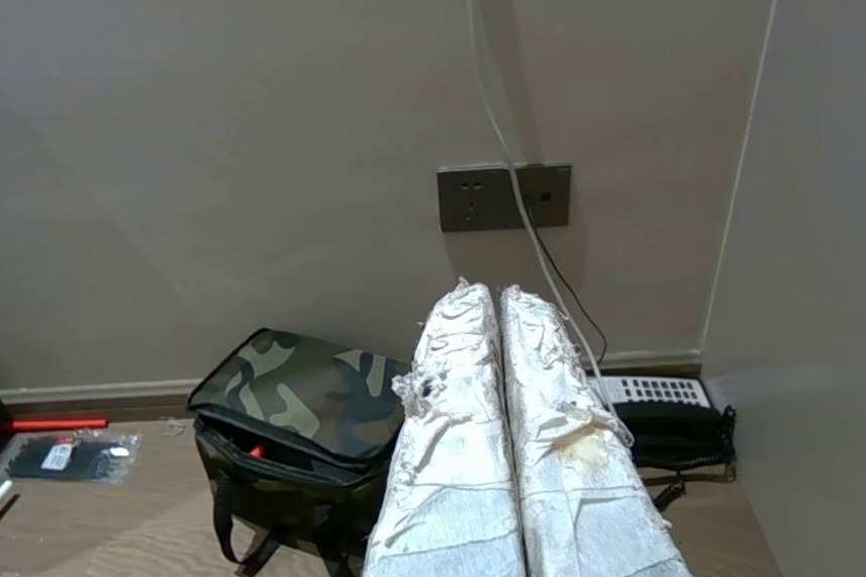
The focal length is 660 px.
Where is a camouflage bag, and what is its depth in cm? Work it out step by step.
Pixel: (295, 405)
Opposite edges: (254, 573), (313, 338)
Size in pixels = √((313 − 254)² + (573 − 338)²) = 242 px
Physical size ≈ 33.0 cm
Distance = focal length × physical size ÷ size in pixels = 660 × 33.0 ÷ 242 = 90.0 cm
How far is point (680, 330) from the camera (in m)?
1.02
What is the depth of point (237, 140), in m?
0.82
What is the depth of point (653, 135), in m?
0.83
